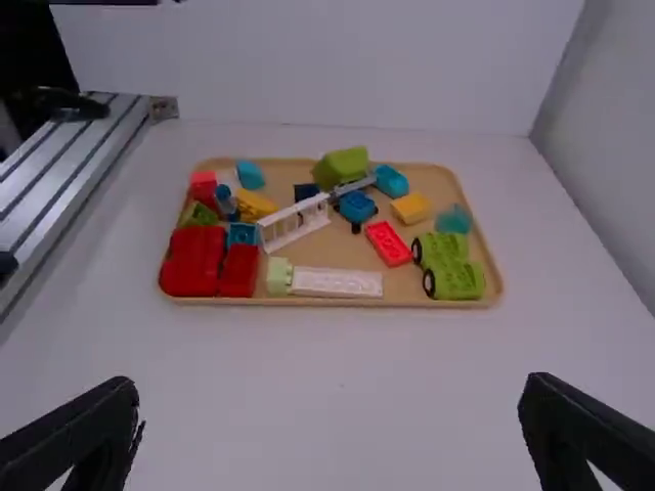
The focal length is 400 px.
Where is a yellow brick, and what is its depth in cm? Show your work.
Pixel: (411, 208)
Edge pixels: (406, 194), (418, 222)
Apparent size = √((418 - 406)² + (222 - 194)²) = 30 px
Real size ≈ 4.0 cm
Depth = focal length · real size / apparent size = 400 · 4.0 / 30 = 53.3 cm
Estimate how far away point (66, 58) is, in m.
0.68
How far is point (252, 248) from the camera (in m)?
0.44
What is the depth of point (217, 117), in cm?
70.4
